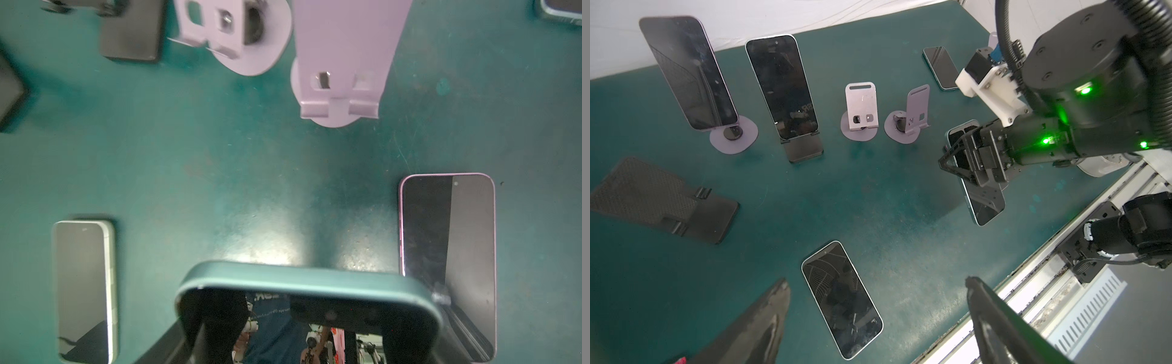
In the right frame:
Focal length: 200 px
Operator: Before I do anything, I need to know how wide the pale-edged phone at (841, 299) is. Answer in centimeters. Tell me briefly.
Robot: In reality, the pale-edged phone at (841, 299) is 7.3 centimeters wide.
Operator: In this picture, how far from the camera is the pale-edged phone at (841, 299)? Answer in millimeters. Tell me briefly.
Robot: The distance between the lens and the pale-edged phone at (841, 299) is 320 millimeters.
